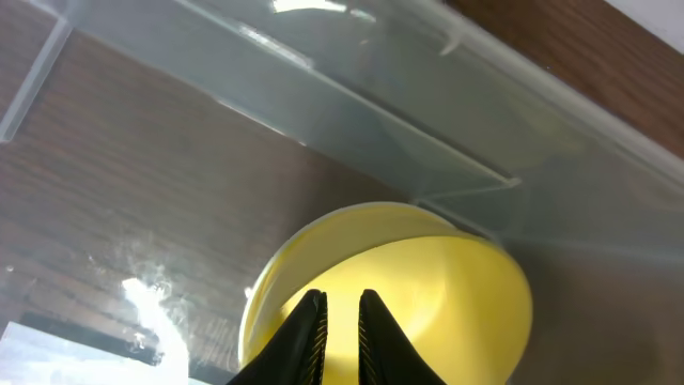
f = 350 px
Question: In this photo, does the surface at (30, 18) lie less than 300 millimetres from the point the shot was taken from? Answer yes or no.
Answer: Yes.

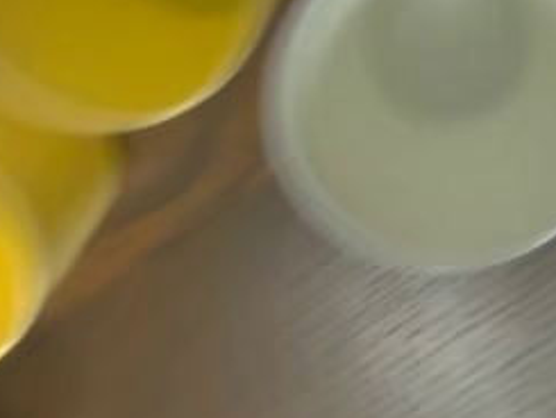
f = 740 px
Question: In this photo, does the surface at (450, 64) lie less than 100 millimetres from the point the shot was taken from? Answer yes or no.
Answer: No.

